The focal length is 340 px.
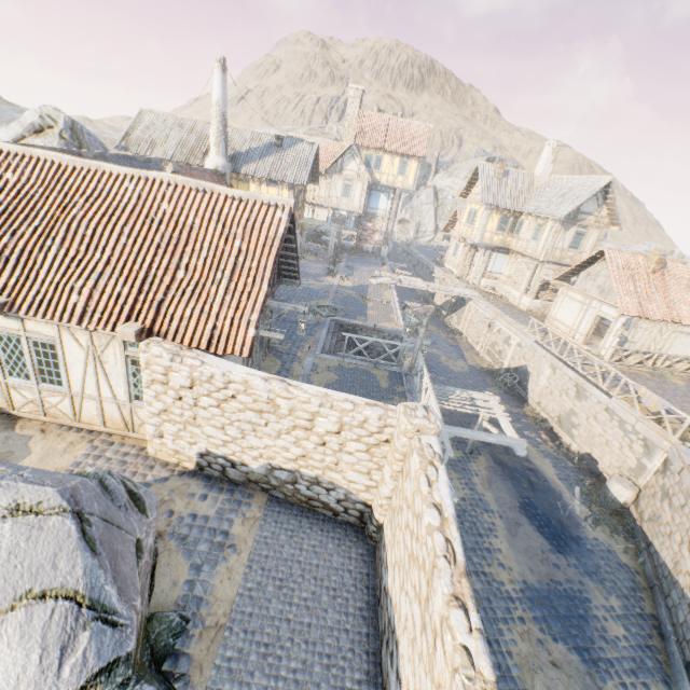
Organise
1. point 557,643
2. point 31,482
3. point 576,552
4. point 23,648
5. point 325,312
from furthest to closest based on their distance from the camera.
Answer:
point 325,312
point 576,552
point 557,643
point 31,482
point 23,648

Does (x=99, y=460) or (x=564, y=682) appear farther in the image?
(x=564, y=682)

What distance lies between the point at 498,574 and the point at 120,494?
36.5 ft

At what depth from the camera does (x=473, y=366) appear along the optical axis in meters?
24.3

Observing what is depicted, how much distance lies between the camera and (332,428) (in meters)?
6.80

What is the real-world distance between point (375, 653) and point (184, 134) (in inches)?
1221

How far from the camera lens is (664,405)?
13.6 meters

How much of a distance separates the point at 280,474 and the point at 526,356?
18951mm

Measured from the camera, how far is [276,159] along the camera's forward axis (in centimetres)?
2516

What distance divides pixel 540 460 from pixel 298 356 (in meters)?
12.3

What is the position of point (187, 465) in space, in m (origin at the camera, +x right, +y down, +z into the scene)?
(-3.76, 2.86, 8.22)

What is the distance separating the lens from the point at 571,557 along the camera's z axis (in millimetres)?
11727

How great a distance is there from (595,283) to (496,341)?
22.2 feet

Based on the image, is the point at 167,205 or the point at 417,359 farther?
the point at 417,359

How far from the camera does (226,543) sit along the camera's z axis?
678cm

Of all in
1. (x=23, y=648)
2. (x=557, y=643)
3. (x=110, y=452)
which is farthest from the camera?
(x=557, y=643)

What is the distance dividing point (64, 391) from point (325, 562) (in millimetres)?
7256

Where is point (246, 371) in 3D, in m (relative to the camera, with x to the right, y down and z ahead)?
(-2.01, 0.54, 7.02)

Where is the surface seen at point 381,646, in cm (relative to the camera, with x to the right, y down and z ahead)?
(59, 493, 564)

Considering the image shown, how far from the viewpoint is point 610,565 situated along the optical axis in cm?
1173

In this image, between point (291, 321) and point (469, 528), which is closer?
point (469, 528)

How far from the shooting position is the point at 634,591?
36.2 ft

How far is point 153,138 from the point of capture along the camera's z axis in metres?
24.9
